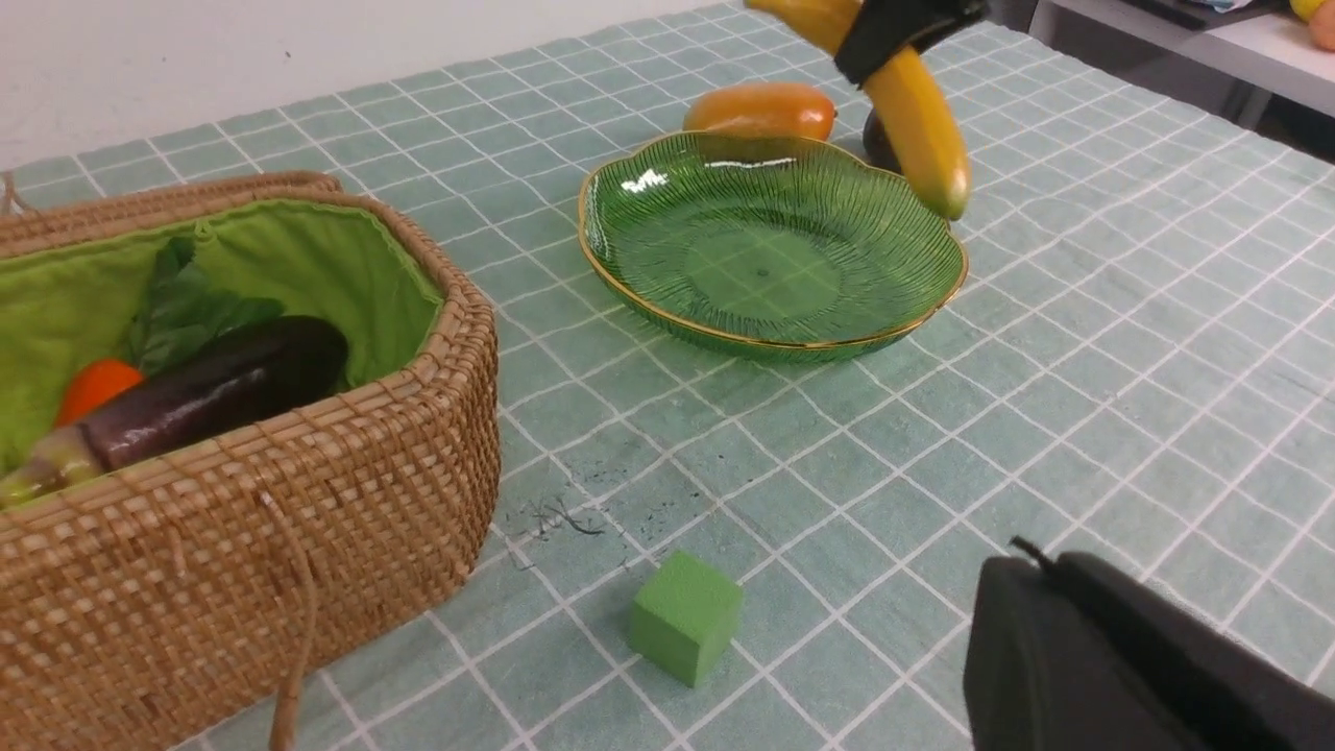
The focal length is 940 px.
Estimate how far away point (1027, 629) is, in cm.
9.7
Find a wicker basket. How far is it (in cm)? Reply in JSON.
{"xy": [211, 570], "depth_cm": 32.1}
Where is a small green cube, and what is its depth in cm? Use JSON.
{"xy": [688, 601], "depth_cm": 39.0}
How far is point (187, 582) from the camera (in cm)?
31.7
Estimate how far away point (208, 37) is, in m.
0.685
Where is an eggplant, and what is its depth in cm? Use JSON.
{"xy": [266, 368], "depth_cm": 41.3}
